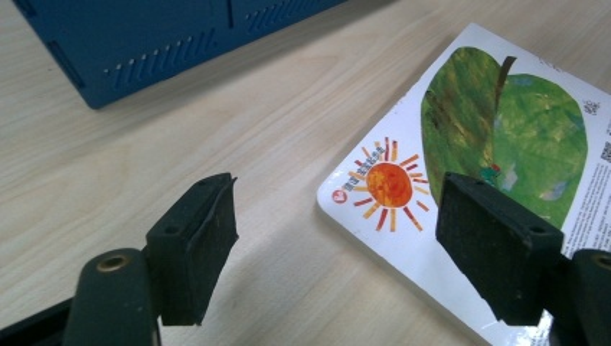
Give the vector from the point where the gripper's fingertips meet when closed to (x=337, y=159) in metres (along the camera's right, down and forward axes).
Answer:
(0.007, -0.015, 0.052)

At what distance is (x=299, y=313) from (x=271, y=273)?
2.0cm

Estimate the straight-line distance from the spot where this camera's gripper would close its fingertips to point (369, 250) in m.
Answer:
0.04

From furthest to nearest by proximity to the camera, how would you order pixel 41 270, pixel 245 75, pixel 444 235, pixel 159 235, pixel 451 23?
pixel 451 23 > pixel 245 75 > pixel 41 270 > pixel 444 235 > pixel 159 235

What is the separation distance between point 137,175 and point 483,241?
0.14m

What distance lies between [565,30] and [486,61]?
124 mm

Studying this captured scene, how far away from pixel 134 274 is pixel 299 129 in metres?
0.12

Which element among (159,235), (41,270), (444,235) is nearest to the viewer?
(159,235)

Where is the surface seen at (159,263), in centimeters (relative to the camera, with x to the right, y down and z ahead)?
(-3.1, 1.9, 6.5)

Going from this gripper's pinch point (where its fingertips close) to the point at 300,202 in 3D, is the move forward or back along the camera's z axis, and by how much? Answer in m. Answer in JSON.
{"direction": "forward", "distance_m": 0.037}

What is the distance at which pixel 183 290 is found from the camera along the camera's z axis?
0.07 m

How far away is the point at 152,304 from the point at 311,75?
16.6 centimetres

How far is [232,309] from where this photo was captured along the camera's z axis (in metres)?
0.12

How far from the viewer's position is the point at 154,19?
0.481 ft

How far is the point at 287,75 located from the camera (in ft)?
0.63

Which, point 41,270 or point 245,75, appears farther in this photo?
point 245,75

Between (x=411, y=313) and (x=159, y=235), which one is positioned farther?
(x=411, y=313)

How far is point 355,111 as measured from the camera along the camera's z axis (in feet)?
0.60

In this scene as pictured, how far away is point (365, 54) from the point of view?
20.9cm

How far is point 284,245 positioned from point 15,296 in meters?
0.10

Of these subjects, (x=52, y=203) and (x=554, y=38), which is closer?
(x=52, y=203)

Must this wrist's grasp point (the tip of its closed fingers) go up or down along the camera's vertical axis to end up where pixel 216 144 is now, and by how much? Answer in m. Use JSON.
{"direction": "up", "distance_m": 0.022}

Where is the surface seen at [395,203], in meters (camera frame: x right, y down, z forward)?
(0.042, 0.014, 0.146)

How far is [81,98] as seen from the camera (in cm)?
16.4

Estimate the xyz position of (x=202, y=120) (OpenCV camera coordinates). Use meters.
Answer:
(-0.055, -0.028, 0.167)

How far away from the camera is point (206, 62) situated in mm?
188

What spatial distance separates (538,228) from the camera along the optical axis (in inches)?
2.62
